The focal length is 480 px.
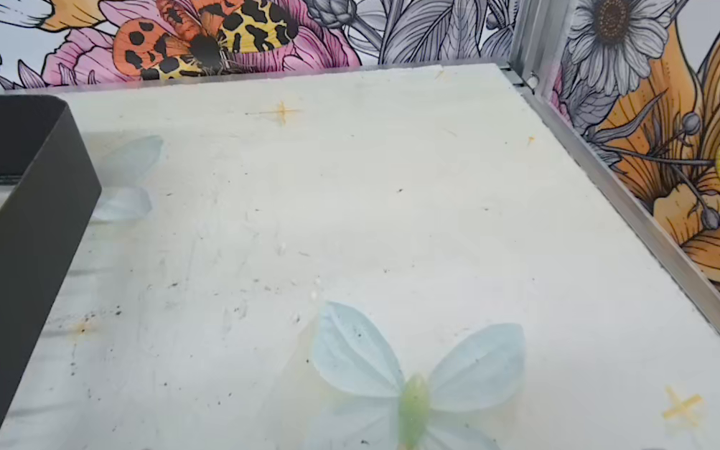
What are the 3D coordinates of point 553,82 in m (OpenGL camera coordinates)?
(0.198, 0.135, -0.471)

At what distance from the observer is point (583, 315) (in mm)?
246

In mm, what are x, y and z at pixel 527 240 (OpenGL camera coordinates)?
(102, -9, -284)

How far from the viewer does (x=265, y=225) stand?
289 millimetres

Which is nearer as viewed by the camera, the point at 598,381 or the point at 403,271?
the point at 598,381

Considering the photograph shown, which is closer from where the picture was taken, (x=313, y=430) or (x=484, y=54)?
(x=313, y=430)

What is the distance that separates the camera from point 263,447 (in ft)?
0.667

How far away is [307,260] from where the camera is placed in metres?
0.272

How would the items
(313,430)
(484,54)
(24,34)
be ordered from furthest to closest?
(484,54), (24,34), (313,430)

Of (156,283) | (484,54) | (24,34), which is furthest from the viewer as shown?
(484,54)

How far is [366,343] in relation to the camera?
9.29 inches

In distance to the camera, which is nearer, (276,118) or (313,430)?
(313,430)

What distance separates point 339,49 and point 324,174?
18.1 centimetres

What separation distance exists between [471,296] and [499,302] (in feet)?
0.049

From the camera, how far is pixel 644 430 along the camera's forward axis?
0.675 feet

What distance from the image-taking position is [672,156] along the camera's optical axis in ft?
1.120

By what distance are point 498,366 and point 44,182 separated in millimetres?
216

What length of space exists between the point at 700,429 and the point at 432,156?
0.693 ft

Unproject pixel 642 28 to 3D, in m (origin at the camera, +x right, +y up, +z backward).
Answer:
(0.219, 0.142, -0.351)

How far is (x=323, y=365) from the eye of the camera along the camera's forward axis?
228mm

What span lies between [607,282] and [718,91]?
0.501 feet

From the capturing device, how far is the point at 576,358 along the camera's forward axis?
0.754 ft

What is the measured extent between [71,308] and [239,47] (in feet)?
0.869
